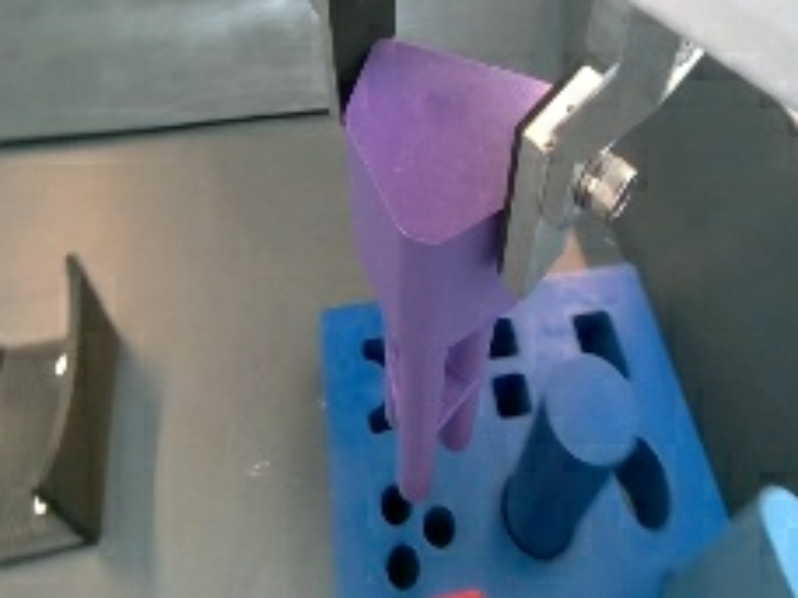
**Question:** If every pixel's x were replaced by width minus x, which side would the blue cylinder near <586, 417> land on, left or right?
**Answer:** Left.

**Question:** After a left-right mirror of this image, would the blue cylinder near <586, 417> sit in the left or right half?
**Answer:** Left.

